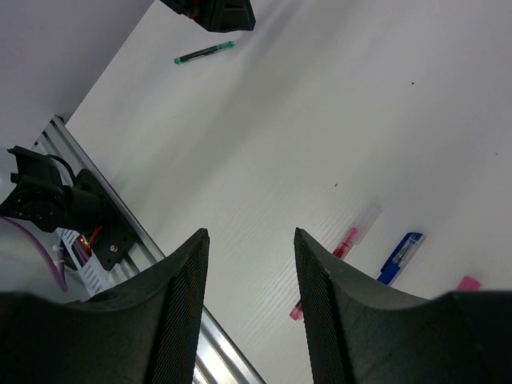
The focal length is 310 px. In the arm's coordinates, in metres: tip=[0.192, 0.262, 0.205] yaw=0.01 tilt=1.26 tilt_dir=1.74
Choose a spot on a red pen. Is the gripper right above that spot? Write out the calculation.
Red pen: pixel (354, 235)
Going straight down, the gripper lands at: (339, 273)
Error right in the picture: about 0.019 m
Error up in the picture: about 0.036 m
Picture right, in the arm's axes = (cos(yaw), sin(yaw)) = (cos(0.01), sin(0.01)) = (1.000, 0.010)
Picture up, in the arm's axes = (-sin(yaw), cos(yaw)) = (-0.010, 1.000)
Move = error right * picture right + error up * picture up = 0.019 * (1.000, 0.010) + 0.036 * (-0.010, 1.000) = (0.019, 0.036) m
Goal = tip + move = (0.192, 0.262) + (0.019, 0.036) = (0.211, 0.298) m
Length of the move = sqrt(0.019^2 + 0.036^2) = 0.041 m
Lined up (within 0.02 m)? 0.041 >= 0.02, so no
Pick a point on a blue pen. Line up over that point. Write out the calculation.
Blue pen: pixel (408, 247)
Going straight down, the gripper lands at: (339, 273)
Error right in the picture: about 0.066 m
Error up in the picture: about 0.019 m
Picture right, in the arm's axes = (cos(yaw), sin(yaw)) = (cos(0.01), sin(0.01)) = (1.000, 0.010)
Picture up, in the arm's axes = (-sin(yaw), cos(yaw)) = (-0.010, 1.000)
Move = error right * picture right + error up * picture up = 0.066 * (1.000, 0.010) + 0.019 * (-0.010, 1.000) = (0.066, 0.020) m
Goal = tip + move = (0.192, 0.262) + (0.066, 0.020) = (0.258, 0.282) m
Length of the move = sqrt(0.066^2 + 0.020^2) = 0.069 m
Lined up to begin with (within 0.02 m)? 0.069 >= 0.02, so no
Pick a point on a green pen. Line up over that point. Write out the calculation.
Green pen: pixel (228, 44)
Going straight down, the gripper lands at: (339, 273)
Error right in the picture: about -0.131 m
Error up in the picture: about 0.347 m
Picture right, in the arm's axes = (cos(yaw), sin(yaw)) = (cos(0.01), sin(0.01)) = (1.000, 0.010)
Picture up, in the arm's axes = (-sin(yaw), cos(yaw)) = (-0.010, 1.000)
Move = error right * picture right + error up * picture up = -0.131 * (1.000, 0.010) + 0.347 * (-0.010, 1.000) = (-0.134, 0.346) m
Goal = tip + move = (0.192, 0.262) + (-0.134, 0.346) = (0.058, 0.608) m
Length of the move = sqrt((-0.134)^2 + 0.346^2) = 0.371 m
Lined up to begin with (within 0.02 m)? 0.371 >= 0.02, so no
